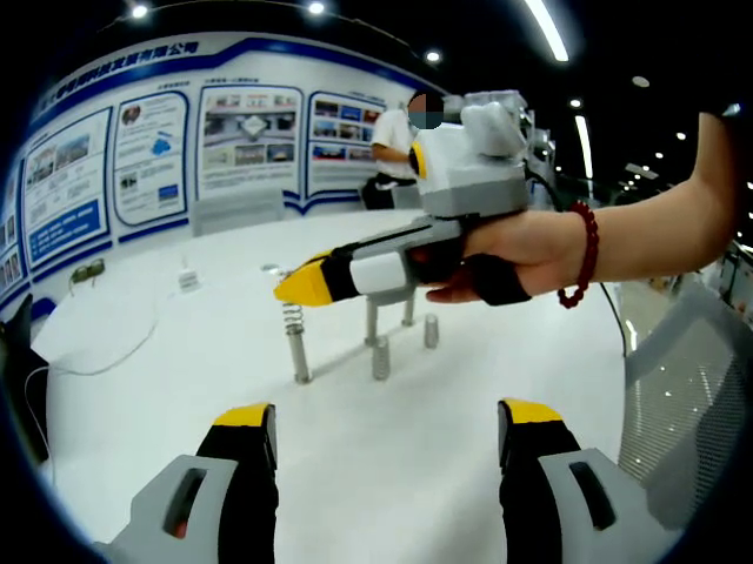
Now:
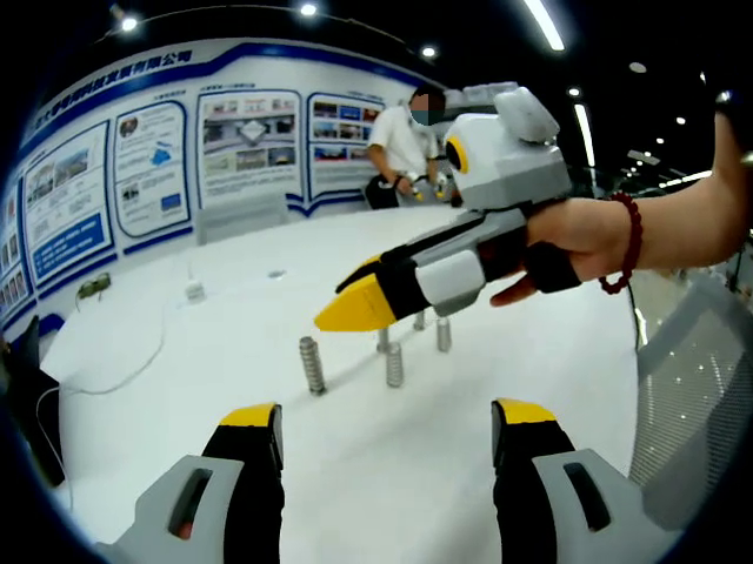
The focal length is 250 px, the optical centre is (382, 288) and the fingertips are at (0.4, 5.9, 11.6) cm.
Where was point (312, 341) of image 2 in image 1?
[297, 329]
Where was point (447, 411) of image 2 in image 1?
[433, 406]
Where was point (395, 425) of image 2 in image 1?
[382, 418]
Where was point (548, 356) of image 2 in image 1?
[537, 358]
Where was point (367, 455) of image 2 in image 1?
[355, 446]
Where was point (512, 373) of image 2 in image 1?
[499, 372]
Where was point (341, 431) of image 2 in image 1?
[326, 420]
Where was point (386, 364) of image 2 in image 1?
[373, 357]
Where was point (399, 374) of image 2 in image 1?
[385, 367]
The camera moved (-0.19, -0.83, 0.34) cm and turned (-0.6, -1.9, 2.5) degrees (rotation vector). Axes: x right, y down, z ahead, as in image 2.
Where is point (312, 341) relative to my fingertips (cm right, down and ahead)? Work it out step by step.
Same point in image 1: (297, 329)
Lens distortion: small
With the camera's turn undone = (297, 329) rotated by (0.6, 1.9, -2.5) degrees = (308, 329)
Parallax in y = 329 - 341 = -12 px
Pixels from centre = 329 - 288 = 41 px
Depth = (focal length * move down - pixels from centre * move ahead) / parallax = (250 * (-0.83) - 41 * 0.34) / (-12) = (-207.5 - 13.94) / (-12) = -221.44 / (-12) = 18.5 cm
Right of the camera ~ -5.4 cm
Down from the camera ~ 4.1 cm
From the fingertips = (right, down, depth) - fingertips = (-5.4, 4.1, 18.5) - (0.4, 5.9, 11.6) = (-5.8, -1.8, 6.9) cm
If I closed now, would that point be between the fingertips? no
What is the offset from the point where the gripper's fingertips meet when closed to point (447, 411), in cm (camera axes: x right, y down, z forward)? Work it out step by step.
Same point in image 1: (433, 406)
Lens distortion: too large to triangulate
Depth by eye ~ 18.5 cm
Right of the camera ~ 5.5 cm
Down from the camera ~ 10.3 cm
From the fingertips = (right, down, depth) - fingertips = (5.5, 10.3, 18.5) - (0.4, 5.9, 11.6) = (5.1, 4.4, 6.9) cm
If I closed now, would that point be between the fingertips? no
